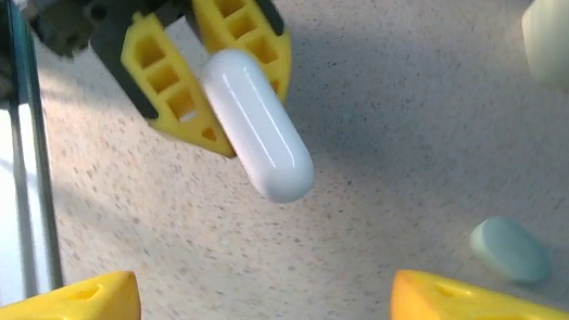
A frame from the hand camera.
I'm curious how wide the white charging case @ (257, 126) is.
2.2 centimetres.
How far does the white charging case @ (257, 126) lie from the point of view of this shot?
14.4 centimetres.
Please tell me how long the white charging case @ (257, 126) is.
5.9 centimetres.
